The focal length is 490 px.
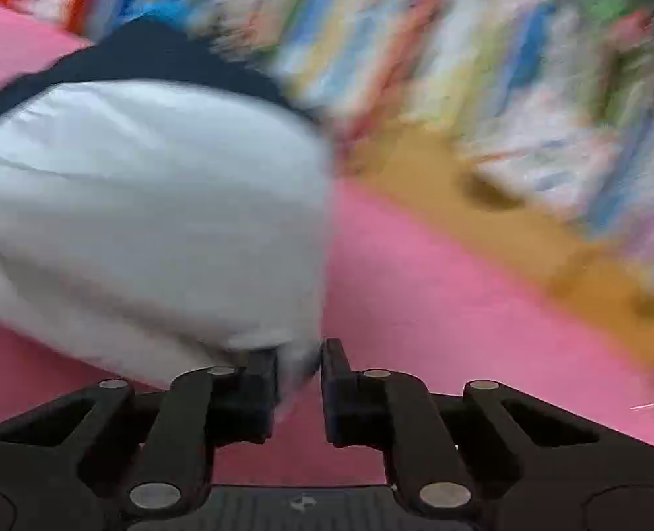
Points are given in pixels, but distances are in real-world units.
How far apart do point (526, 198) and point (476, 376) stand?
0.739 feet

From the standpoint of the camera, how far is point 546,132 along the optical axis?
17.04 inches

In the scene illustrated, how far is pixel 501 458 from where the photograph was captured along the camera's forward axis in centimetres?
7.0

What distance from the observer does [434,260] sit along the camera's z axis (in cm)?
43.7

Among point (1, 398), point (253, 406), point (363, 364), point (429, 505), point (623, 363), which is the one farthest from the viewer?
point (623, 363)

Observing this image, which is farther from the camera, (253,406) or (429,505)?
(253,406)

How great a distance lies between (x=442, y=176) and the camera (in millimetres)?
468

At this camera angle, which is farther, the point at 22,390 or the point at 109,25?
the point at 109,25

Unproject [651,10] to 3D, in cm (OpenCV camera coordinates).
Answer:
(43.1, -32.2, 48.2)

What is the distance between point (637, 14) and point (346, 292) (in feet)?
1.738

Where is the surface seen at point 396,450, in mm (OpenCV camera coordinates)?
(11, 28, 70)

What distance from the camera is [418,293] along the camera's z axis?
368mm

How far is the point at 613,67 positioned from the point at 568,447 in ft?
1.762

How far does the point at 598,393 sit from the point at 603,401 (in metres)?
0.010

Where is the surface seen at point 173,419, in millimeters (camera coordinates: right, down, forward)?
(-25, 26, 76)

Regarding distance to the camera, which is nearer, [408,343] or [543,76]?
[408,343]

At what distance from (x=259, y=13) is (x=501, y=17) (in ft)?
0.863

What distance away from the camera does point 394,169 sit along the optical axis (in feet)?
1.566

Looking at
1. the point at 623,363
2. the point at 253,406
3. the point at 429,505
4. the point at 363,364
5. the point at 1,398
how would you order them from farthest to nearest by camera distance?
the point at 623,363, the point at 363,364, the point at 1,398, the point at 253,406, the point at 429,505

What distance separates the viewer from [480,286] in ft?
1.434

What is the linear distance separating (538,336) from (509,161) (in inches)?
6.62

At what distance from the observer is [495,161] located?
1.485 feet

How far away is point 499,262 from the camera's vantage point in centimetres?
48.2
